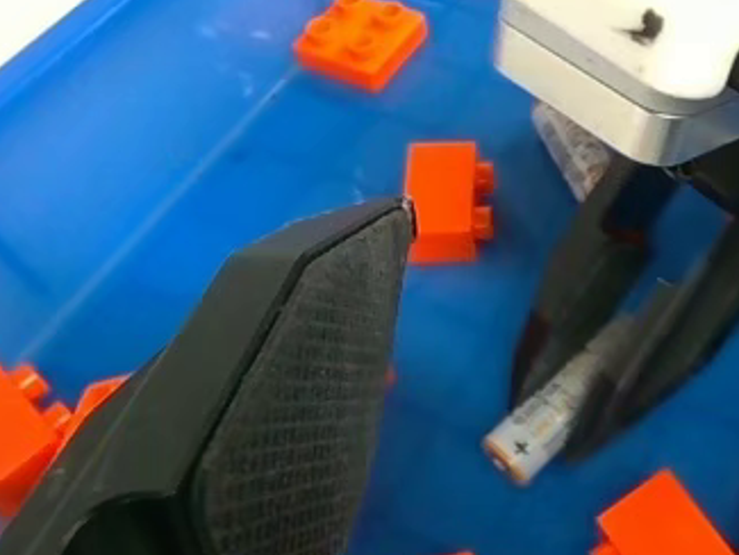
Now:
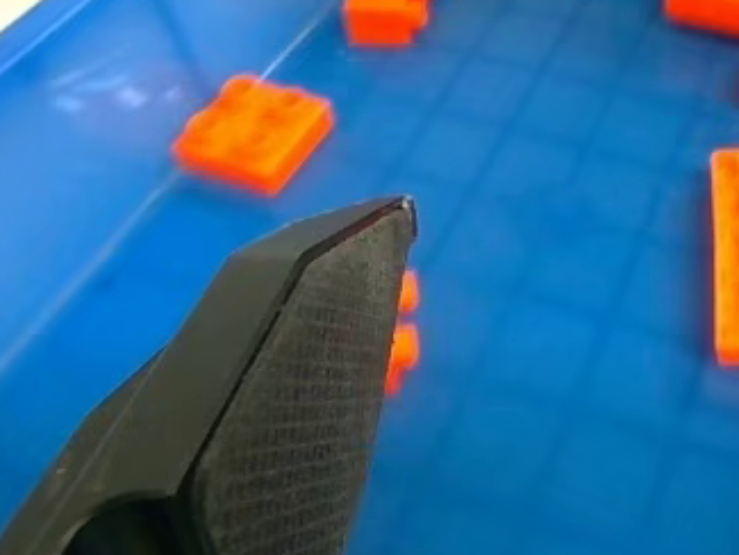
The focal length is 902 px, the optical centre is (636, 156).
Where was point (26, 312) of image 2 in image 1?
[174, 175]
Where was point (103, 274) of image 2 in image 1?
[234, 149]
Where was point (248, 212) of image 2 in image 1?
[354, 105]
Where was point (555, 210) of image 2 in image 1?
hidden
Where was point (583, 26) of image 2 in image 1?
out of view
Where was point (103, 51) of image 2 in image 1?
out of view
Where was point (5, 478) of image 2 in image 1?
[160, 304]
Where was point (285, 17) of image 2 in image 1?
out of view
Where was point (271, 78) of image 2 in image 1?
out of view
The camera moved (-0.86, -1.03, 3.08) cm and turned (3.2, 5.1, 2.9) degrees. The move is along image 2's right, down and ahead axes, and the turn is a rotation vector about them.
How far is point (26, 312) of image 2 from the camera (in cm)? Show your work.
In image 1: (174, 175)
Lens distortion: too large to triangulate
Estimated depth ≈ 20.5 cm
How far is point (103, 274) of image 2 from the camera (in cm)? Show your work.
In image 1: (234, 149)
Lens distortion: small
Corrected for the turn = (234, 149) rotated by (-3.2, -5.1, -2.9) degrees = (134, 224)
Parallax in y = 224 − 274 = -50 px
Pixels from centre = 224 − 156 = 68 px
Depth = (focal length × move down − pixels from centre × move ahead) ÷ parallax = (902 × (-1.03) − 68 × 3.08) ÷ (-50) = (-929.06 − 209.44) ÷ (-50) = -1138.5 ÷ (-50) = 22.8 cm
